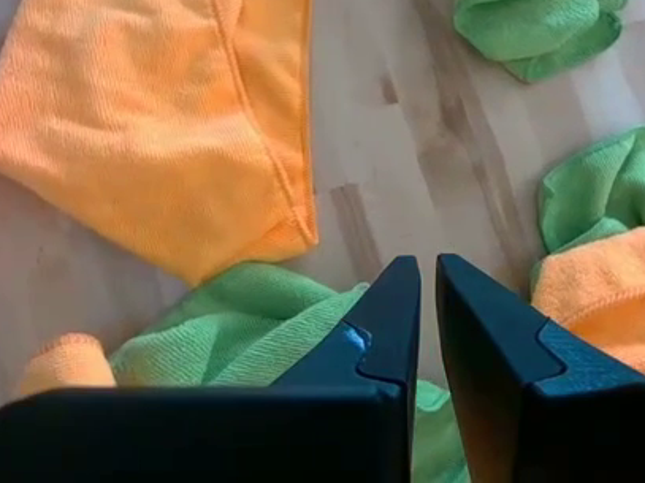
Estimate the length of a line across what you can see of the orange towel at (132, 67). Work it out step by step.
True span ≈ 18.4 cm
Endpoints: (18, 14), (308, 150)
Span in the image = √((308 − 18)² + (150 − 14)²) = 320 px
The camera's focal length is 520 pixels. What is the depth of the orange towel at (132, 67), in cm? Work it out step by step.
Depth = focal length × true span ÷ span in the image = 520 × 18.4 ÷ 320 = 29.9 cm
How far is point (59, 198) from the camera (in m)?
0.28
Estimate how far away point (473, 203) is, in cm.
34.8
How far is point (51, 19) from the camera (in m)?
0.30
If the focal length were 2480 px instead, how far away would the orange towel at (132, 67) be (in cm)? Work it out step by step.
Depth = focal length × true span ÷ span in the image = 2480 × 18.4 ÷ 320 = 142.6 cm
